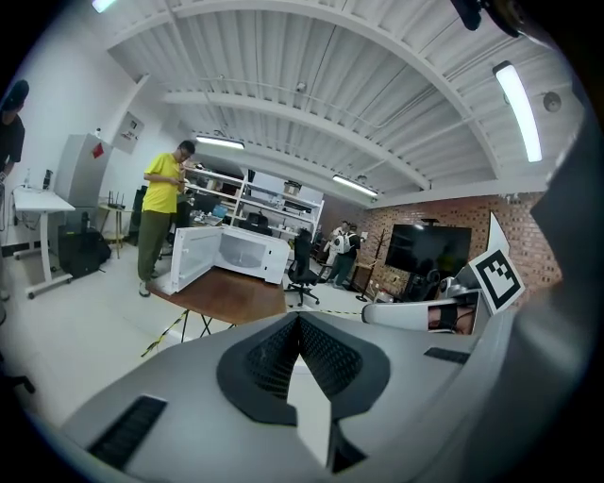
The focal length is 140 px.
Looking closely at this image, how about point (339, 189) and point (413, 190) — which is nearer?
point (413, 190)

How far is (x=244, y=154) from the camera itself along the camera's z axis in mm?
3462

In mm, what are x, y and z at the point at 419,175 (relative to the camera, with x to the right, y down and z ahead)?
(2431, -1306, 2272)

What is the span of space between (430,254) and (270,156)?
3.849 metres

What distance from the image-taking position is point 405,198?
3003mm

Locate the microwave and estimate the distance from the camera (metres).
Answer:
(241, 255), 0.848 metres

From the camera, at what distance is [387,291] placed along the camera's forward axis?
7.869 feet

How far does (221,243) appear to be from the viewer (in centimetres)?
80.8

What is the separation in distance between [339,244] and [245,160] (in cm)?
341.2

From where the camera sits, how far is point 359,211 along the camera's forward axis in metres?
4.901

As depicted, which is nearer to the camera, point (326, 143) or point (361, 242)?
point (326, 143)

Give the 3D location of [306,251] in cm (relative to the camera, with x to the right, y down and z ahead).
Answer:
(8.5, 17.4, 208.8)

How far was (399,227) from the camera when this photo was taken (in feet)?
6.836

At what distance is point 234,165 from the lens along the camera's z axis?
12.362 ft

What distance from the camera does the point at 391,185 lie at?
10.678 ft

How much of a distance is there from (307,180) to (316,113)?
2.119 m

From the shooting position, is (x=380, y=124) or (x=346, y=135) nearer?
(x=380, y=124)

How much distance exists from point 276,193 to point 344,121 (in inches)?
84.12
